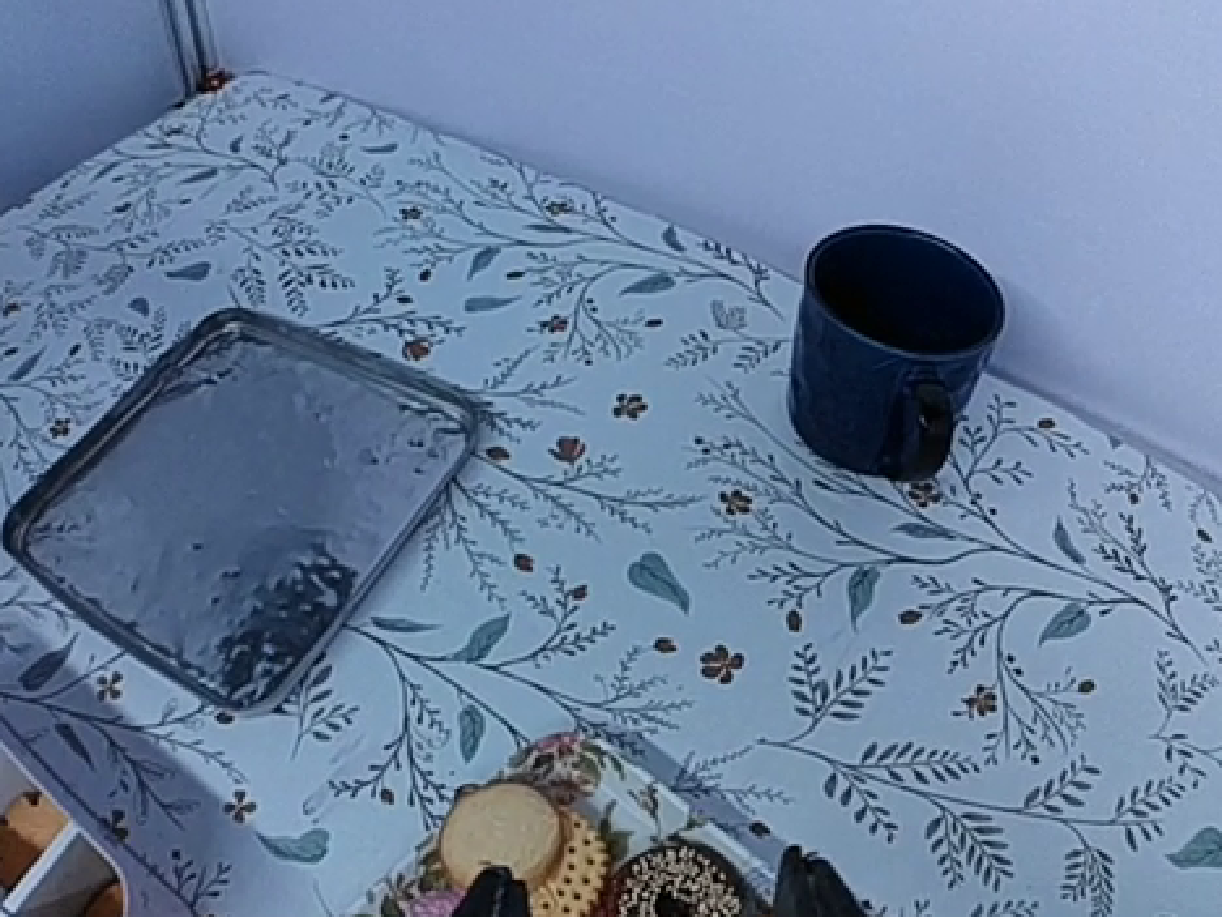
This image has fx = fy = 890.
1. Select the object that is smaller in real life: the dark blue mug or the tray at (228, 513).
the dark blue mug
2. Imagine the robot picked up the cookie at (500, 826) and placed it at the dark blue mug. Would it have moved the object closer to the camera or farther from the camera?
farther
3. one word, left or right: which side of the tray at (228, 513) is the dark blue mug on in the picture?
right
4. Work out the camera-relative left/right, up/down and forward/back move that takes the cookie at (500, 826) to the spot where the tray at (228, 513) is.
5.5 inches to the left, 3.7 inches up and 4.0 inches forward
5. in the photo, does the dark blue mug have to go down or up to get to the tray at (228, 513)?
down
